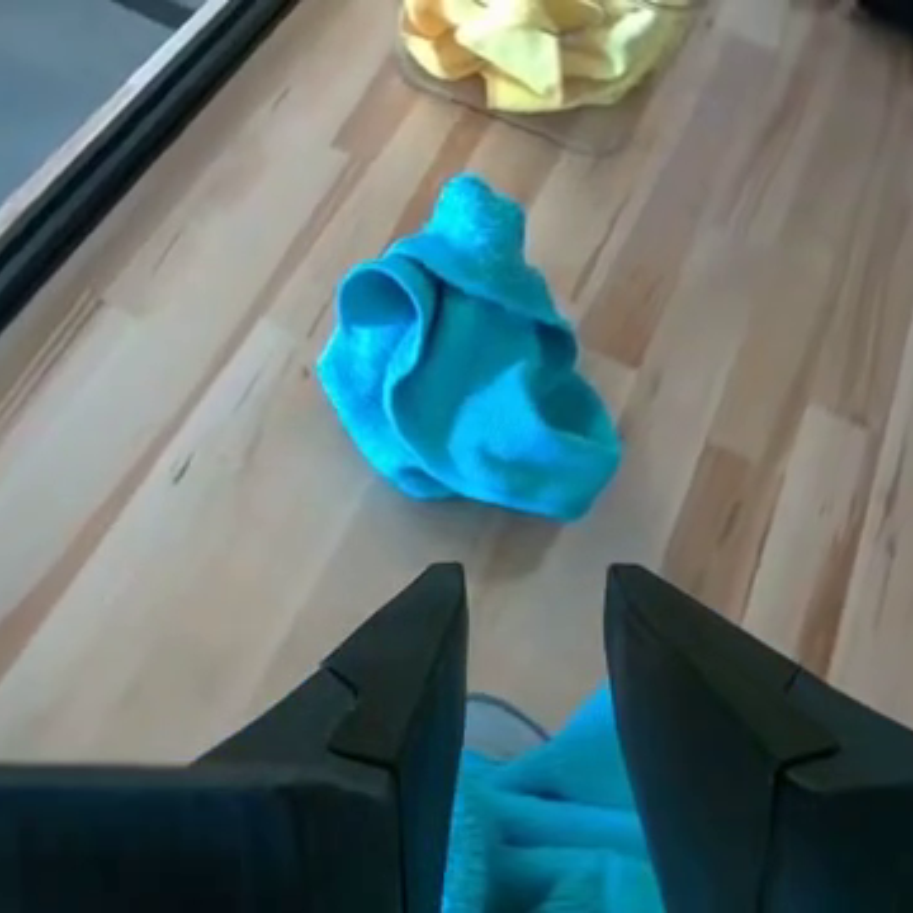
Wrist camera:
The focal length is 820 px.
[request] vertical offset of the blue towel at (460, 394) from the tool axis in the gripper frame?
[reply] 3.4 cm down
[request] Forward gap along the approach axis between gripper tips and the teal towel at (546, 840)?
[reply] 8.8 cm
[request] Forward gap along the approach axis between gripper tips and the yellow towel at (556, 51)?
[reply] 38.4 cm
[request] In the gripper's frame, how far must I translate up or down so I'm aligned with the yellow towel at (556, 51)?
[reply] 11.3 cm up
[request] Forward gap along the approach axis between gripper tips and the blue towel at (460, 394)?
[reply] 23.4 cm
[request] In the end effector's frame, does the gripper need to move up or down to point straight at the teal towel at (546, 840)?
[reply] Down
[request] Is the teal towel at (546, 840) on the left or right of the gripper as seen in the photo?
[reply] Right
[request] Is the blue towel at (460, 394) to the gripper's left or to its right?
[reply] Left
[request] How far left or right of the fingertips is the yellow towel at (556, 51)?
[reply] 3.4 cm to the right
